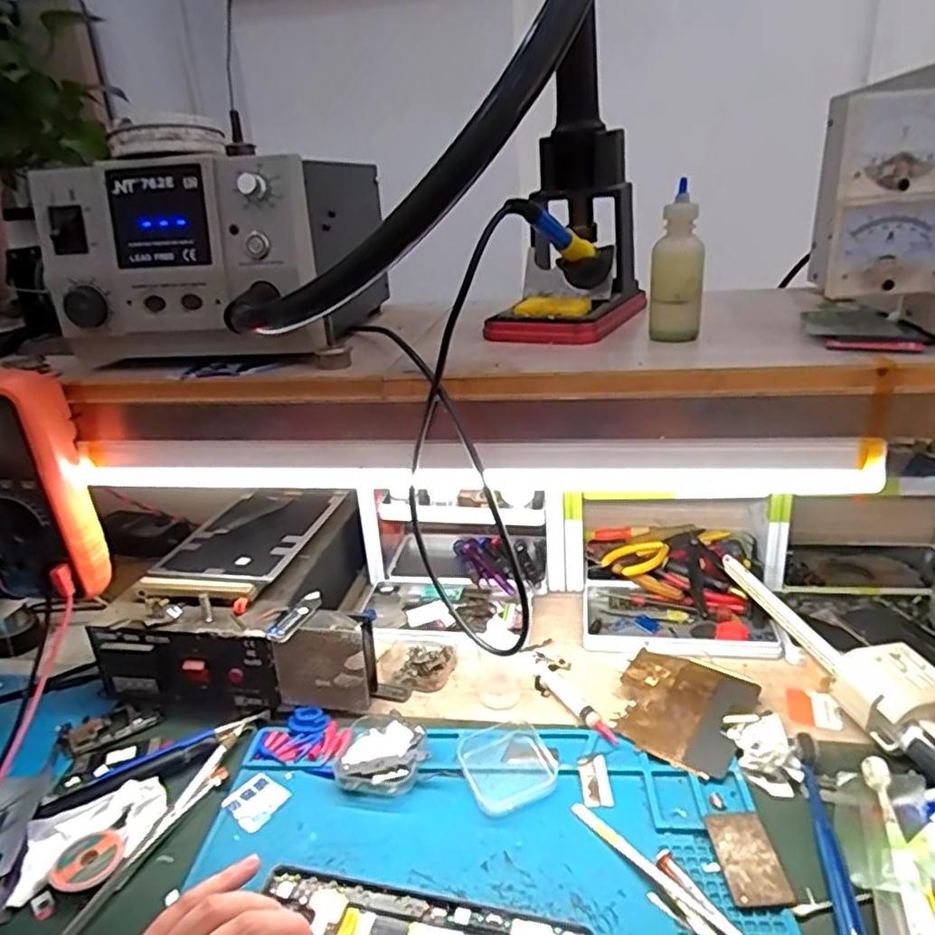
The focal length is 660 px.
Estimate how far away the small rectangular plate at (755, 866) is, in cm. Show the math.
Edges: (730, 813), (768, 908)
Actual size ≈ 6.5 cm
Size in pixels = √((768 − 730)² + (908 − 813)²) = 102 px
Depth = focal length × actual size ÷ size in pixels = 660 × 6.5 ÷ 102 = 42.1 cm
